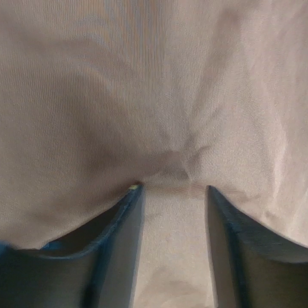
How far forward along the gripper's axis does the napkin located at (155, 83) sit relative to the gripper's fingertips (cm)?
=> ~3.6 centimetres
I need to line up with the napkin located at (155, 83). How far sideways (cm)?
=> Left: 1.0 centimetres
